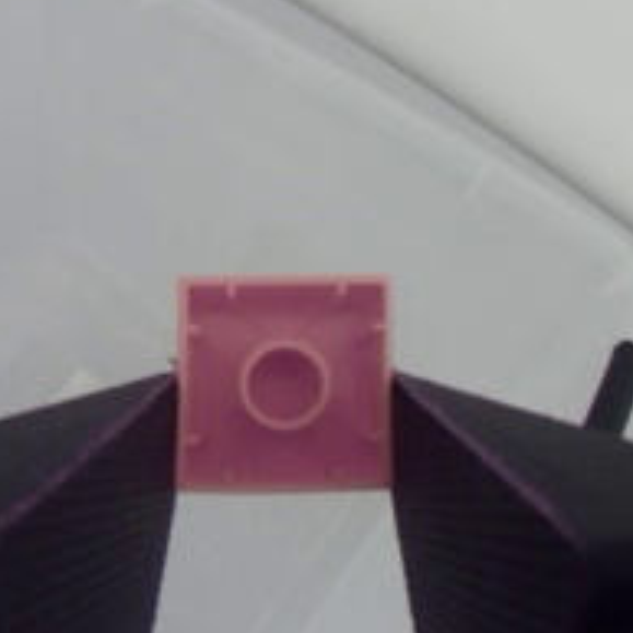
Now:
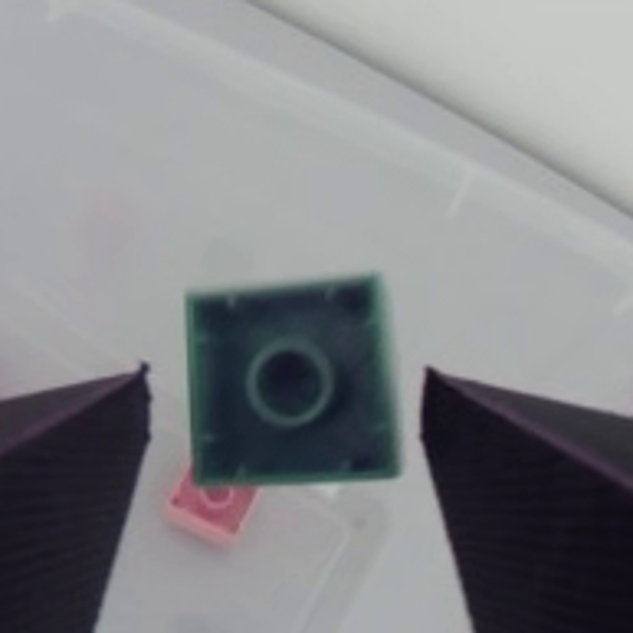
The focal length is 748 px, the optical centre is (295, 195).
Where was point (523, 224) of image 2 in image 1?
[527, 212]
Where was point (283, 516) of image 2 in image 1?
hidden
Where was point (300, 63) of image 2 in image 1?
[354, 75]
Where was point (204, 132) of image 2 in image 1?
[264, 115]
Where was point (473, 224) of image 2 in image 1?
[486, 209]
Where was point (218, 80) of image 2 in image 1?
[280, 70]
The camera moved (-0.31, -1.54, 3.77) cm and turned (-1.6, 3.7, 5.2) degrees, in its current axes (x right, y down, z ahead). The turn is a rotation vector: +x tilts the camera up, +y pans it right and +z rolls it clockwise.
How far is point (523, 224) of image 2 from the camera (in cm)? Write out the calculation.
Same point in image 1: (527, 212)
Lens distortion: too large to triangulate
Depth ≈ 20.2 cm
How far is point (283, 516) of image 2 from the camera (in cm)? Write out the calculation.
Same point in image 1: hidden, so can't triangulate
Depth ≈ 30.1 cm
